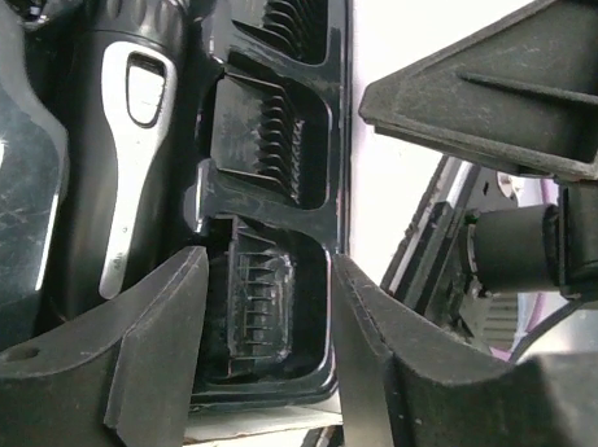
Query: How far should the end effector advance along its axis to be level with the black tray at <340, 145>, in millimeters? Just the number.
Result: 73
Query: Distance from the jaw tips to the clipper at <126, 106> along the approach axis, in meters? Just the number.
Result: 0.037
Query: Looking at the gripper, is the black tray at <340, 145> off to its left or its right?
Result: right
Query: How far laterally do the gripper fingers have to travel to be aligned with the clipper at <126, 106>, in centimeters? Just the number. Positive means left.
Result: 4.0
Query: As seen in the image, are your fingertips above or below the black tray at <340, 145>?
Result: below
